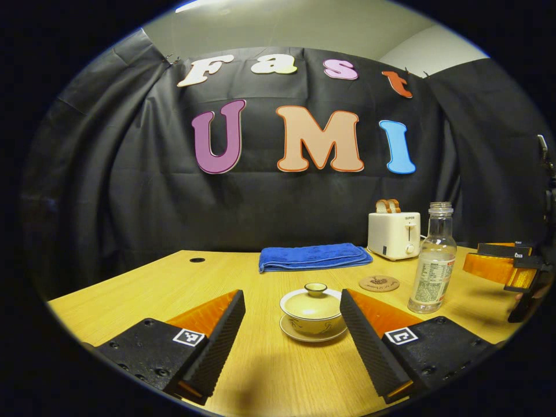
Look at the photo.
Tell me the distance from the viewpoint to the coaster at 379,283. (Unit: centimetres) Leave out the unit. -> 31.1
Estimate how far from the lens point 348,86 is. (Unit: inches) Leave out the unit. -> 26.2
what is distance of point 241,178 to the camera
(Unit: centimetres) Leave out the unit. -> 67.4
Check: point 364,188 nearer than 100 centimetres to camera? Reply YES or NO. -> YES
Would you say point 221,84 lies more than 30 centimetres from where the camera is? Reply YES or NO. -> YES
